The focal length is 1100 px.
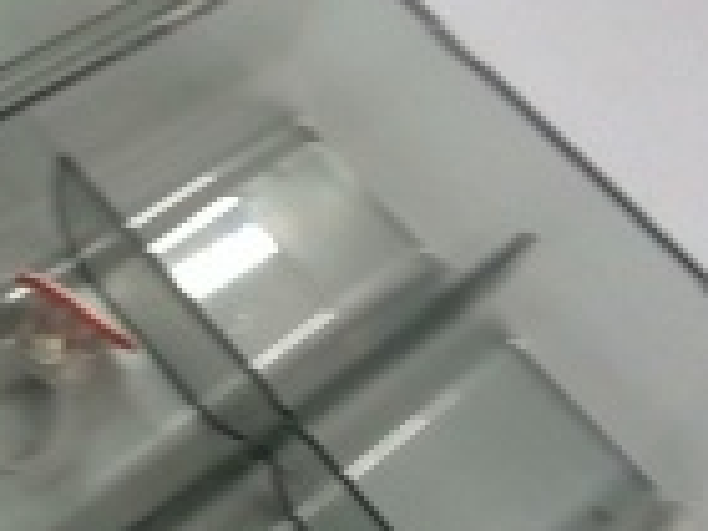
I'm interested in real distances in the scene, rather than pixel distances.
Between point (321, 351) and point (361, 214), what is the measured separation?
0.106 ft

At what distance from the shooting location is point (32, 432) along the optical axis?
0.585 feet

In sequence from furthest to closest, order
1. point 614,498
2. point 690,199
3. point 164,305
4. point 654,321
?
point 690,199 → point 654,321 → point 614,498 → point 164,305

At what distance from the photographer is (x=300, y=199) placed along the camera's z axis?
219 mm

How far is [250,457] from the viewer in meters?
0.185

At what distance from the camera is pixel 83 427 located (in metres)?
0.181

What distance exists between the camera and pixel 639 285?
0.239 m

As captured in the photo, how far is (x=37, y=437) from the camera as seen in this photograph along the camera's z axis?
17.8 centimetres

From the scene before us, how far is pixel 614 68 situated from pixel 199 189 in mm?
108

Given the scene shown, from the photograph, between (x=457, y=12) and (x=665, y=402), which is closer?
(x=665, y=402)

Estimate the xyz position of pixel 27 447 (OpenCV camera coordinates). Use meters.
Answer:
(-0.054, 0.031, 0.176)

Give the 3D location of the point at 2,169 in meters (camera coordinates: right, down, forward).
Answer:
(-0.058, -0.016, 0.174)

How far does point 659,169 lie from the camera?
0.258 m

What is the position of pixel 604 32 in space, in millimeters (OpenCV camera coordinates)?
(56, -54, 275)

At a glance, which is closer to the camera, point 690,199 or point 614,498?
point 614,498

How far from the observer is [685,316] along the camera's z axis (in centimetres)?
23.9

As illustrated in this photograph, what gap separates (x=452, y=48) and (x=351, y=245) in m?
0.043

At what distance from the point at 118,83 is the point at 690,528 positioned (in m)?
0.131

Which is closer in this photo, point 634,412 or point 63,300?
point 63,300

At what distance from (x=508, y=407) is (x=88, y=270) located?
82 mm

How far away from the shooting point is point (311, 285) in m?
0.209

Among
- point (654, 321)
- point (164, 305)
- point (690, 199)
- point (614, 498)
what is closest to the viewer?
point (164, 305)
